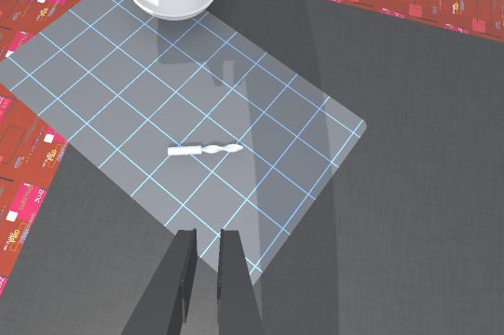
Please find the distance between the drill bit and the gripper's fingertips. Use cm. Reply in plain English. 21.4 cm, roughly.
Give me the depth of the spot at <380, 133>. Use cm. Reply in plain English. Maybe 36.6 cm.
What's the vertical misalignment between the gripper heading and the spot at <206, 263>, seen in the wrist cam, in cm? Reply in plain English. Looks like 11.8 cm down.
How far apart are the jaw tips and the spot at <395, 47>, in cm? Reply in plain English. Looks like 42.2 cm.
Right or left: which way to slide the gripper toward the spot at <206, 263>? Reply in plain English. The answer is left.
